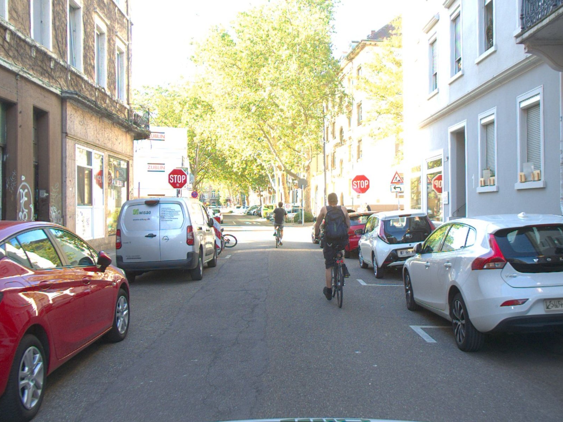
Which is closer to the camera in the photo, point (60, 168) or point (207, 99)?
point (60, 168)

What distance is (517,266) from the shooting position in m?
5.57

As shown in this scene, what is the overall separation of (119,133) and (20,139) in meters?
8.10

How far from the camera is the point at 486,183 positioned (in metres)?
15.7

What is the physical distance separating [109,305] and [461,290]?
13.3 feet

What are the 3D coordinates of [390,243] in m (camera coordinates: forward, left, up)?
(12.93, -2.49, -0.71)

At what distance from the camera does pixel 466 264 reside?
20.8 feet

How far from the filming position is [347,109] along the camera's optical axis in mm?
56137

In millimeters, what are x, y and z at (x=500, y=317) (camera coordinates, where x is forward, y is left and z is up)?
(5760, -2241, -1035)

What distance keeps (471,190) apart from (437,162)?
16.9 feet

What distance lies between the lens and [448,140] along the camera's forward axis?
756 inches

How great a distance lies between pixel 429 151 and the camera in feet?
70.7

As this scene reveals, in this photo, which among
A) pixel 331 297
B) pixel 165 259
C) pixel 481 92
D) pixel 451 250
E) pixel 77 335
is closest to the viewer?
pixel 77 335

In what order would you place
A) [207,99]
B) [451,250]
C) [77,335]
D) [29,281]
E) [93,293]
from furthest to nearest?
[207,99] → [451,250] → [93,293] → [77,335] → [29,281]

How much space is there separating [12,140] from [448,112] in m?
13.1

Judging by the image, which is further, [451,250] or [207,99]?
[207,99]

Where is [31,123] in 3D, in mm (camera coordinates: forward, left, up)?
(14195, 6181, 2058)

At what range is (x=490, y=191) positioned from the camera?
50.3ft

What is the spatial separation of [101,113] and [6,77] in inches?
229

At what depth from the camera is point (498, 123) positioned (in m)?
14.7

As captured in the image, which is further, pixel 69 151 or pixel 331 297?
pixel 69 151

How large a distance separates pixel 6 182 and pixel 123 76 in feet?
34.4

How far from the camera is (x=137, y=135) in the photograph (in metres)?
24.1
